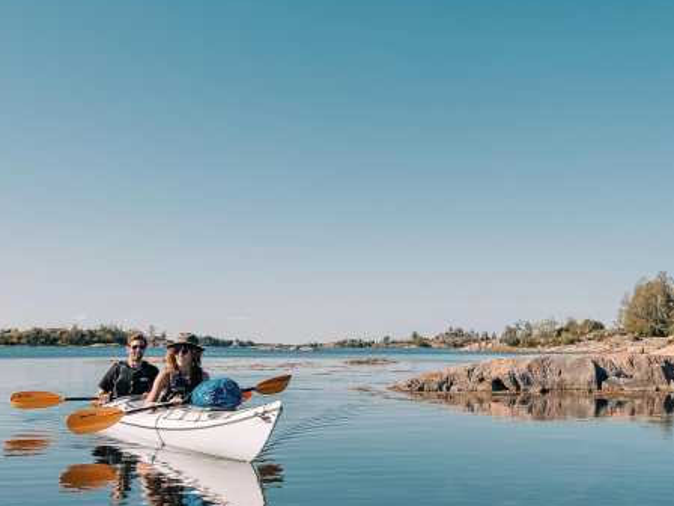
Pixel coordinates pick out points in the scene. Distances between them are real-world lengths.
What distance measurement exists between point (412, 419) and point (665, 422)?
1177 cm

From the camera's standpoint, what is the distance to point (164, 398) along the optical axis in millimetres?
25295

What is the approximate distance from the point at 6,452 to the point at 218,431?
8351 mm

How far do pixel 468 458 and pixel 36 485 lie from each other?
12.7m

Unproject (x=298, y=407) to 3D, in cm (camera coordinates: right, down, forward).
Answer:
(-221, 913, 4066)

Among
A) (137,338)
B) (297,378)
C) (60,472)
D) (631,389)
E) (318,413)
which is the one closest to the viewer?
(60,472)

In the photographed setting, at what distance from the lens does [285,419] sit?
3482 cm

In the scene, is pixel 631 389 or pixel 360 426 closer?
pixel 360 426

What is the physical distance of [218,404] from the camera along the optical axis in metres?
22.8

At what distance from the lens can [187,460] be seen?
22.5 metres

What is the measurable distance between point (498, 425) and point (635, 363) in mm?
23495

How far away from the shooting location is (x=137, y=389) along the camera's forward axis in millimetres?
28384

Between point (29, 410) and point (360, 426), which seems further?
point (29, 410)

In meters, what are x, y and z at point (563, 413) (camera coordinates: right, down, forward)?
(11.78, 8.37, 34.76)

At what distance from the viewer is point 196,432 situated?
22350 millimetres

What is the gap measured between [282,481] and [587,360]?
36439 millimetres

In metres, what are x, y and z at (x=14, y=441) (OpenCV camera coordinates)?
(-12.11, 7.20, 27.03)

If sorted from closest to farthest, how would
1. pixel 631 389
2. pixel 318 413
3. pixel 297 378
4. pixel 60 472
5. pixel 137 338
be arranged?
pixel 60 472, pixel 137 338, pixel 318 413, pixel 631 389, pixel 297 378

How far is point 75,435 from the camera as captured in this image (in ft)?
96.4

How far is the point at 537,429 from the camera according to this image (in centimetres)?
2867

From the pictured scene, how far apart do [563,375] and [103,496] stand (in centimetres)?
3852

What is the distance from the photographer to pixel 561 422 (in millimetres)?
30953

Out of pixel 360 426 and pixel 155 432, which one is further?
pixel 360 426
